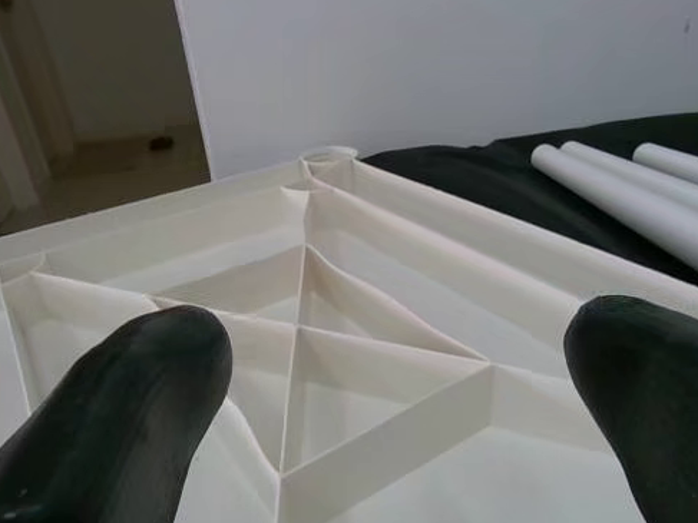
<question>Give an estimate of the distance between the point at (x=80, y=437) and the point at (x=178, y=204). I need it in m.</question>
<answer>0.440</answer>
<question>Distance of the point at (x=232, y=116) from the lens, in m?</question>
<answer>0.581</answer>
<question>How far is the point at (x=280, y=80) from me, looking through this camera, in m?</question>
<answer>0.578</answer>
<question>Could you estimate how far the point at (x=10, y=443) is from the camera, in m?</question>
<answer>0.062</answer>
